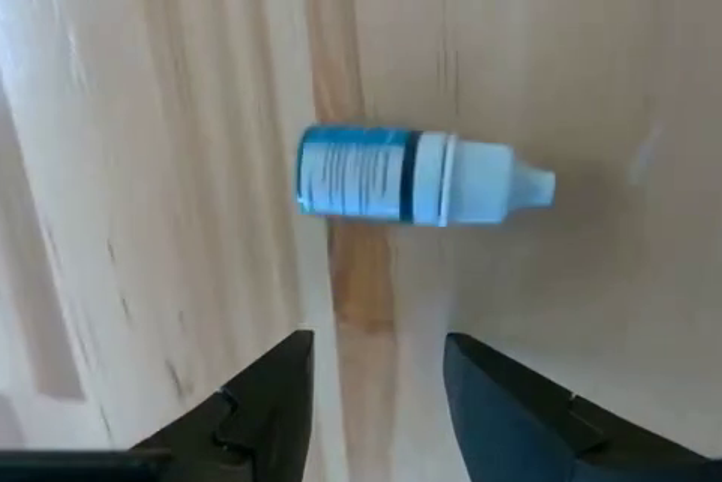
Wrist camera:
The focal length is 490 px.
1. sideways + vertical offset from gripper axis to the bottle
0.1 in right, then 1.6 in up.
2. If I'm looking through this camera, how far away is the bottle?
~3.6 in.
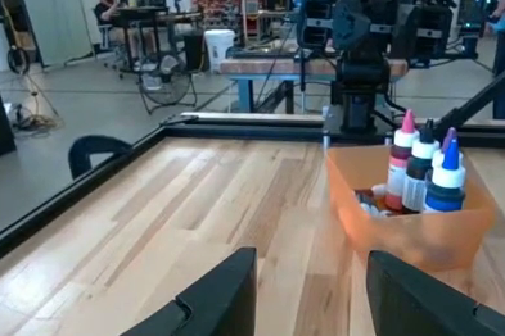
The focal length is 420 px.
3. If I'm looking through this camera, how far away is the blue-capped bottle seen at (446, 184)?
~14.8 in.
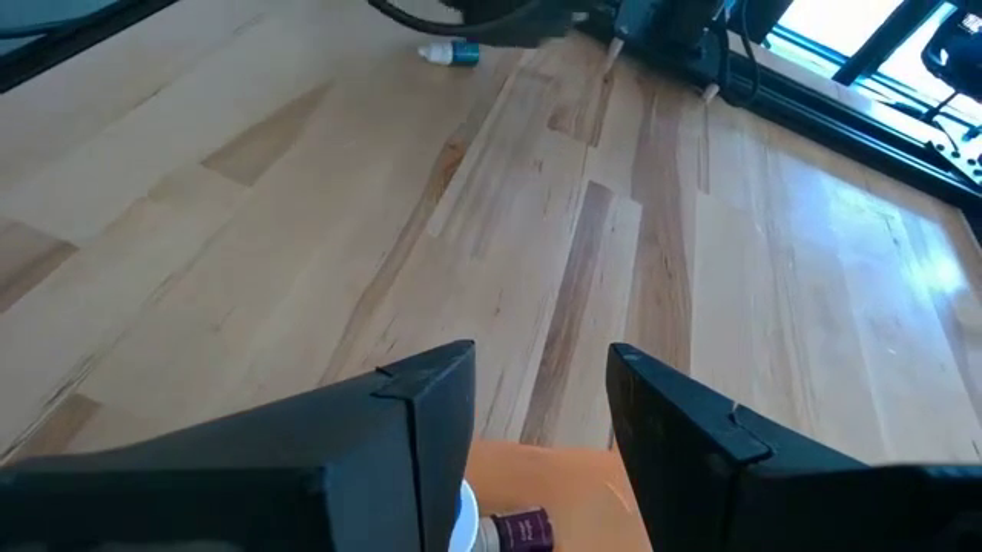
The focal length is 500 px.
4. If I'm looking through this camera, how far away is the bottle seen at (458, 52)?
~15.7 in.
